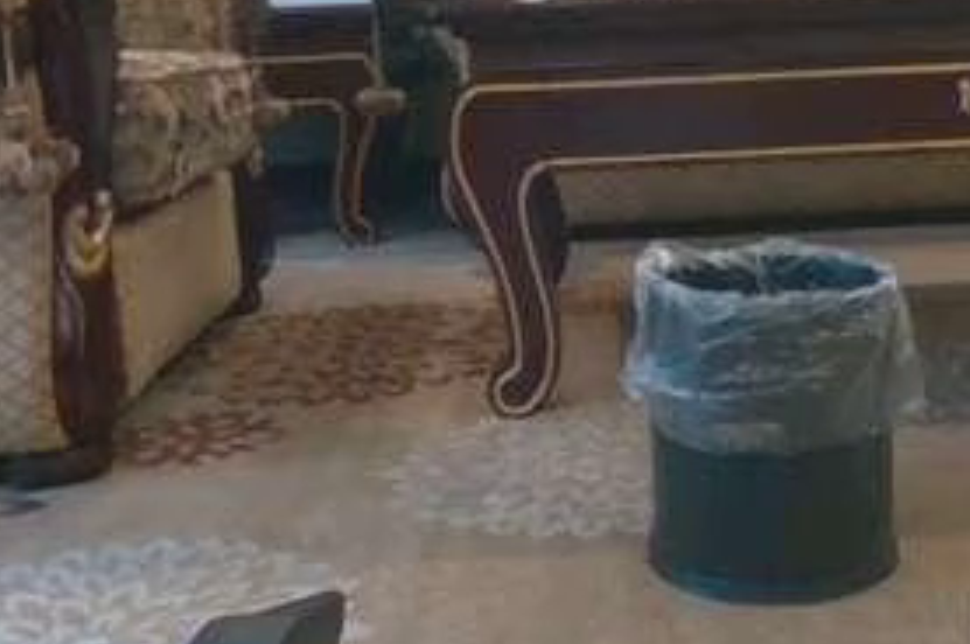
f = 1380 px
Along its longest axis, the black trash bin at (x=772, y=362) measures 32 cm.
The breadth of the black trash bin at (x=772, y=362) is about 20 cm.
